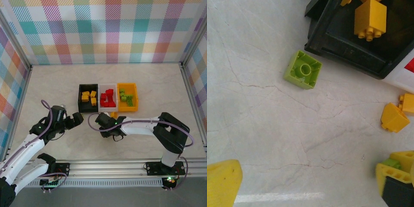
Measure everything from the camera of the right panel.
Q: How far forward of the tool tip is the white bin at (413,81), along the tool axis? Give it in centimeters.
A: 17.5
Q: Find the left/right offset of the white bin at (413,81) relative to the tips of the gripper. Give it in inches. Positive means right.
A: 5.3
